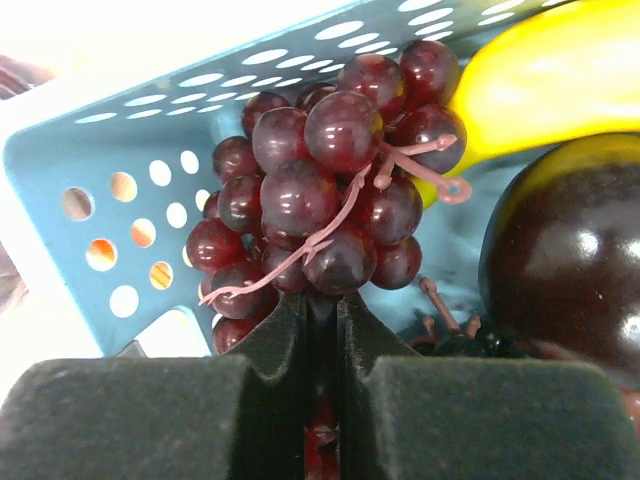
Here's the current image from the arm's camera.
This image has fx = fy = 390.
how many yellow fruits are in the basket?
just one
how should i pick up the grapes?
grip them gently by the stem or around the bunch so none get squashed or pulled off.
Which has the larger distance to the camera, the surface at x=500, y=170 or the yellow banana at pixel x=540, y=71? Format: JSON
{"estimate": "surface at x=500, y=170"}
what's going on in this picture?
a dark gripper is reaching into a blue and white basket with holes, over a bunch of dark red grapes next to something yellow and a big dark shiny round thing.
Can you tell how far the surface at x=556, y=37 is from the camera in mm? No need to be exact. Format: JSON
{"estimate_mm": 97}
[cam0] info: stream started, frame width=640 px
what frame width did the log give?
640 px
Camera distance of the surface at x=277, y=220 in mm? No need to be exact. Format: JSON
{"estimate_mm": 102}
